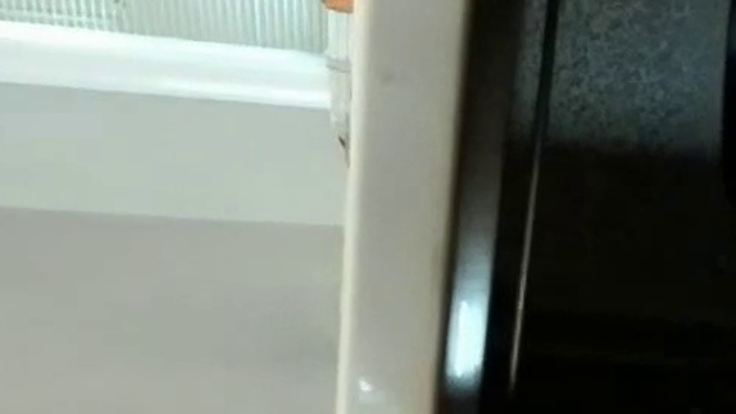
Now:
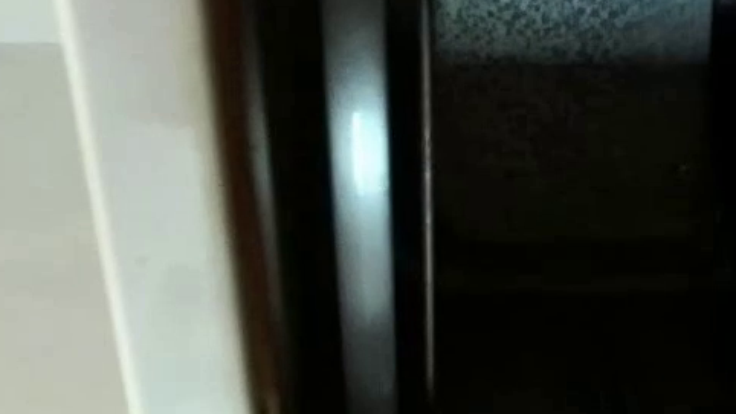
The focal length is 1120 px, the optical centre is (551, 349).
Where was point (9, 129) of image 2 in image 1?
[18, 286]
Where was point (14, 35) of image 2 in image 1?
[34, 201]
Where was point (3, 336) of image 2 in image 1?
out of view
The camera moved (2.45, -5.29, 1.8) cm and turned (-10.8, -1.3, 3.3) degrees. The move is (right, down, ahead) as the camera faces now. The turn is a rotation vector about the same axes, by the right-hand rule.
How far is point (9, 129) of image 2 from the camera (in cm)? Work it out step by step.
Same point in image 1: (18, 286)
Lens distortion: small
Without the rotation = (18, 286) rotated by (10.8, 1.3, -3.3) degrees = (27, 102)
Parallax in y = 102 - 129 = -27 px
Pixels from centre = 102 - 349 = -247 px
Depth = (focal length · move down - pixels from centre · move ahead) / parallax = (1120 · (-5.29) - (-247) · 1.8) / (-27) = (-5924.8 - (-444.6)) / (-27) = -5480.2 / (-27) = 203.0 cm
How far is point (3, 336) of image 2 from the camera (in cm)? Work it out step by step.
Same point in image 1: out of view, so can't triangulate
Estimated depth ≈ 180.4 cm
